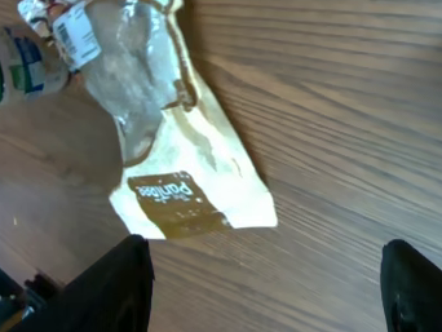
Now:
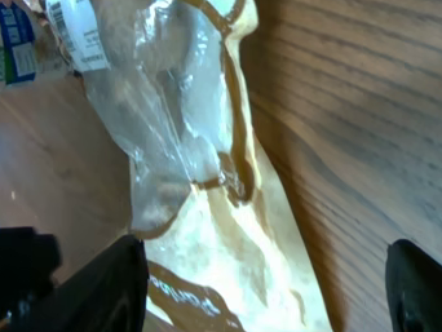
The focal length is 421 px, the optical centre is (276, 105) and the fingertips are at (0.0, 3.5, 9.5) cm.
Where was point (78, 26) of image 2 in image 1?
[77, 34]
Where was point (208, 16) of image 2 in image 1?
[156, 8]
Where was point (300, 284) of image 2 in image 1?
[234, 152]
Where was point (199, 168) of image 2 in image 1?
[164, 99]
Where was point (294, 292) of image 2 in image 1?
[232, 159]
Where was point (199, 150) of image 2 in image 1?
[162, 88]
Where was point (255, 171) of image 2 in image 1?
[196, 88]
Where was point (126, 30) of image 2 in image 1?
[110, 24]
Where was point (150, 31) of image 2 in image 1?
[125, 21]
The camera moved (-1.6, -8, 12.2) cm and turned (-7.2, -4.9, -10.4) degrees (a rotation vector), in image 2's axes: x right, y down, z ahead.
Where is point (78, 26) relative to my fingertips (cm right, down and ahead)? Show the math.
Match in image 1: (77, 34)
Lens distortion: small
Corrected for the turn = (77, 34) rotated by (7.2, 4.9, 10.4) degrees = (134, -50)
Disparity in y = -50 − 26 = -76 px
Pixels from centre = -50 − 105 = -155 px
Depth = (focal length × move down − pixels from centre × move ahead) / disparity = (421 × (-8) − (-155) × 12.2) / (-76) = (-3368 − (-1891)) / (-76) = -1477 / (-76) = 19.4 cm
Right of the camera = (x − centre x) × depth / focal length = (78 − 276) × 19.4 / 421 = -9.1 cm
Down from the camera = (y − centre y) × depth / focal length = (26 − 105) × 19.4 / 421 = -3.6 cm
Offset = (right, down, depth) − fingertips = (-9.1, -3.6, 19.4) − (0.0, 3.5, 9.5) = (-9.1, -7.1, 9.9) cm
Between the fingers? no
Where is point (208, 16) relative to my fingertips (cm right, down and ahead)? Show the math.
Match in image 1: (156, 8)
Lens distortion: small
Corrected for the turn = (156, 8) rotated by (7.2, 4.9, 10.4) degrees = (214, -65)
Disparity in y = -65 − 16 = -81 px
Pixels from centre = -65 − 105 = -170 px
Depth = (focal length × move down − pixels from centre × move ahead) / disparity = (421 × (-8) − (-170) × 12.2) / (-81) = (-3368 − (-2074)) / (-81) = -1294 / (-81) = 16.0 cm
Right of the camera = (x − centre x) × depth / focal length = (208 − 276) × 16.0 / 421 = -2.6 cm
Down from the camera = (y − centre y) × depth / focal length = (16 − 105) × 16.0 / 421 = -3.4 cm
Offset = (right, down, depth) − fingertips = (-2.6, -3.4, 16.0) − (0.0, 3.5, 9.5) = (-2.6, -6.9, 6.5) cm
Between the fingers? no
